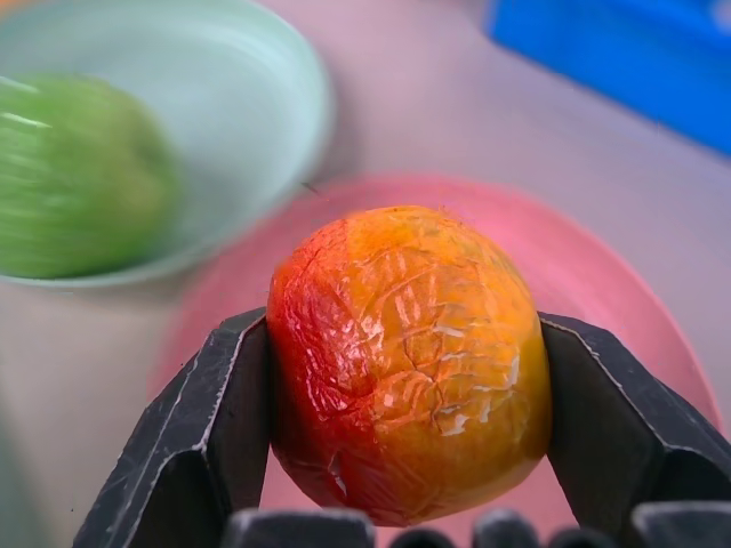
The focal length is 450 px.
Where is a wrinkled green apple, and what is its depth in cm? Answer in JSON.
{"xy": [89, 188], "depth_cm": 13.8}
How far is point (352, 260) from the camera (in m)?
0.082
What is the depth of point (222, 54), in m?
0.249
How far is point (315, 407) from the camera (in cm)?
7.7
